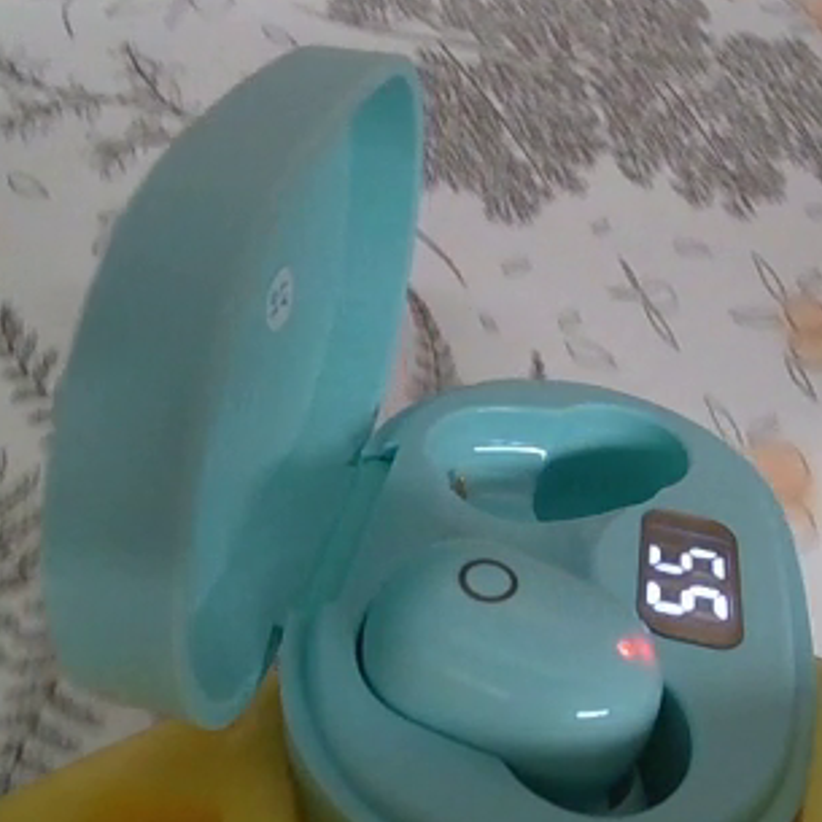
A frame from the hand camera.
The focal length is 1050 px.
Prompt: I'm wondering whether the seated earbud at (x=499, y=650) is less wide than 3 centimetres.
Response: yes

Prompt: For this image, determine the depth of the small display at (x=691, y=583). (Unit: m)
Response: approximately 0.08 metres

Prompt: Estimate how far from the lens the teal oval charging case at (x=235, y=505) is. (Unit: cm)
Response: approximately 8 centimetres

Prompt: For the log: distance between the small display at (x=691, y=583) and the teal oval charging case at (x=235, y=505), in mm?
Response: approximately 36 millimetres

